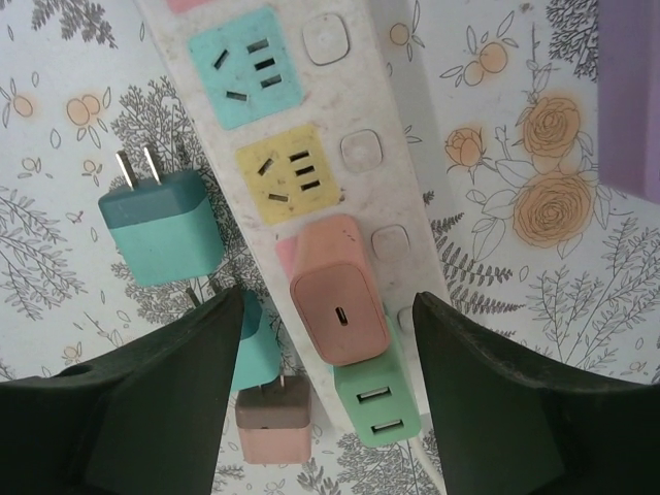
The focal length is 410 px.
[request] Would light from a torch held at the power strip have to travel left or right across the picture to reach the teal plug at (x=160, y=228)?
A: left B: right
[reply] A: left
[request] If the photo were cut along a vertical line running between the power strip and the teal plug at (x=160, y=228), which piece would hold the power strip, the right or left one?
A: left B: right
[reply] B: right
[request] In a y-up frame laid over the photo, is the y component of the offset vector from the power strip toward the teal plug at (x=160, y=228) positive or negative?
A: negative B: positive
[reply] A: negative
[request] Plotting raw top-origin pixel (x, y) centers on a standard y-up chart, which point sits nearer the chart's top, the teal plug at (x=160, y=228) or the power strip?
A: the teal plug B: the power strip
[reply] A: the teal plug
